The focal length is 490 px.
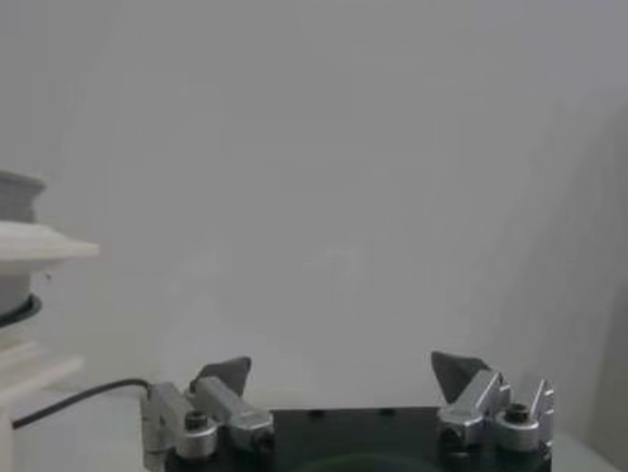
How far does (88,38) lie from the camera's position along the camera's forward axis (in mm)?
553

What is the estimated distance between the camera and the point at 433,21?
1.944 feet

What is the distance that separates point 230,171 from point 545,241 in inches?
15.52

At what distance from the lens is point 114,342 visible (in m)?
0.556

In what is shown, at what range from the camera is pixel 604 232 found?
0.612m

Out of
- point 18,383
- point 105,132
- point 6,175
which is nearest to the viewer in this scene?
point 18,383

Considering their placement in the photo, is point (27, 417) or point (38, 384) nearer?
point (38, 384)

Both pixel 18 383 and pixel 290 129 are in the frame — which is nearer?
pixel 18 383

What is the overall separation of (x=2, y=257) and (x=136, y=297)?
38.5 cm

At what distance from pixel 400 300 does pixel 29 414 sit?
0.414 m

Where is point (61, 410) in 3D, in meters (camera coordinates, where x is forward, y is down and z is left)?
(0.508, 0.181, 0.262)

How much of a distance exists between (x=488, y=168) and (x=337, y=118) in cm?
19.4

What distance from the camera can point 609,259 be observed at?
61.2 centimetres

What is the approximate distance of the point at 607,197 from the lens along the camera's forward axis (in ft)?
2.014

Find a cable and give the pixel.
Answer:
[75, 399]

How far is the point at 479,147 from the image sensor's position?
598 mm

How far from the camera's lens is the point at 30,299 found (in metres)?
0.294

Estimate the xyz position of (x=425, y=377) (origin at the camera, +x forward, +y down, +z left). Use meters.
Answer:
(0.588, 0.172, -0.137)
